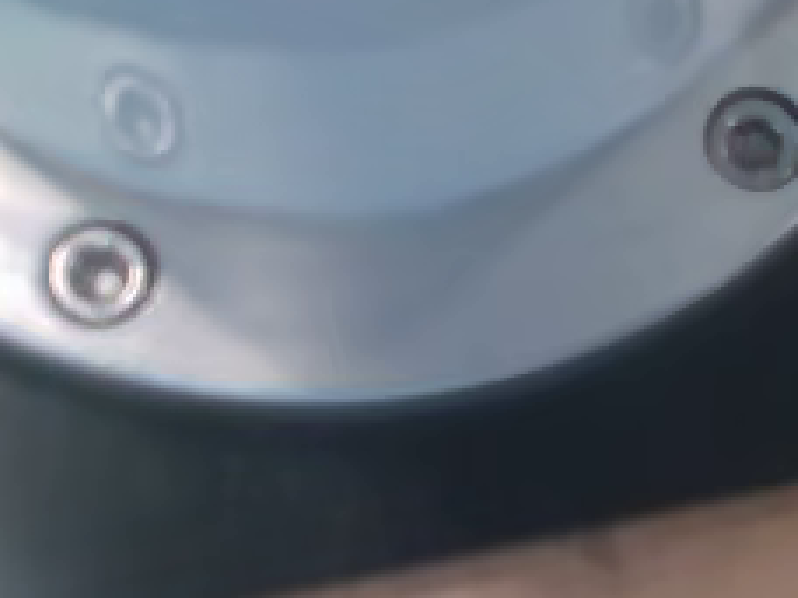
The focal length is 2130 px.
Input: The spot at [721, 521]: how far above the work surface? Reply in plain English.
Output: It's 0.0 centimetres up.
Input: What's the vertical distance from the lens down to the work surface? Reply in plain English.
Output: It's 18.4 centimetres up.
